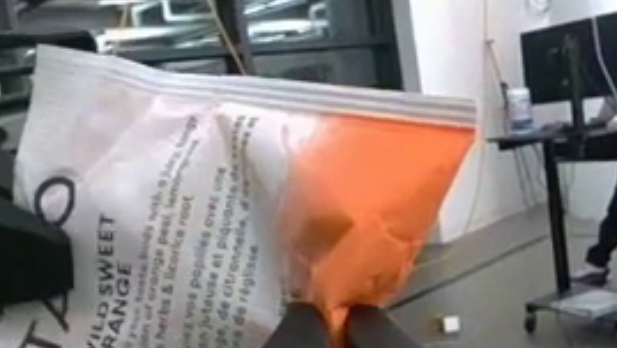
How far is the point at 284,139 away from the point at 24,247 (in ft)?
0.17

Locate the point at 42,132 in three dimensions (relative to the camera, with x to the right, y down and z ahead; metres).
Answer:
(-0.050, -0.008, 0.138)

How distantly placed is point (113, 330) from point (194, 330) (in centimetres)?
1.6

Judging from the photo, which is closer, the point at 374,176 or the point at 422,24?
the point at 374,176

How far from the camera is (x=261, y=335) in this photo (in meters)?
0.12

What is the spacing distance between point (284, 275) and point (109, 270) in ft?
0.11

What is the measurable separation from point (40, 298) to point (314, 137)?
0.192 feet

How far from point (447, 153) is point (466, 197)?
5.85 meters

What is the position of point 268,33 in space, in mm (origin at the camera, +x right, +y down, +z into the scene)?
(-281, -949, 5101)

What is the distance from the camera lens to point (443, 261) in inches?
203.15

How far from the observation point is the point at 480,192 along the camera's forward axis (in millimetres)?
5898

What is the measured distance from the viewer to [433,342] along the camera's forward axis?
371.0cm

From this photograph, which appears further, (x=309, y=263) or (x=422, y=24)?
(x=422, y=24)

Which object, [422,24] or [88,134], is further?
[422,24]

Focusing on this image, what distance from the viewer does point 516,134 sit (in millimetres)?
3509

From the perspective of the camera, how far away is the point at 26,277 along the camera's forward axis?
13.1 cm

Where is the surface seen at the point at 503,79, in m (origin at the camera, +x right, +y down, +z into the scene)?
(1.488, -0.723, 5.864)

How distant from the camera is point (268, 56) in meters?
5.10

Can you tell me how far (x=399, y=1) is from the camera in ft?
18.46

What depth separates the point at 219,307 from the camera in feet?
0.40

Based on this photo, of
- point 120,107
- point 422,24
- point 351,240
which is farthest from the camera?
point 422,24

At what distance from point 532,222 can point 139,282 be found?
5.96 meters

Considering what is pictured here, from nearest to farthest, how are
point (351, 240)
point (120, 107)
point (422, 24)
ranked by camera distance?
1. point (351, 240)
2. point (120, 107)
3. point (422, 24)
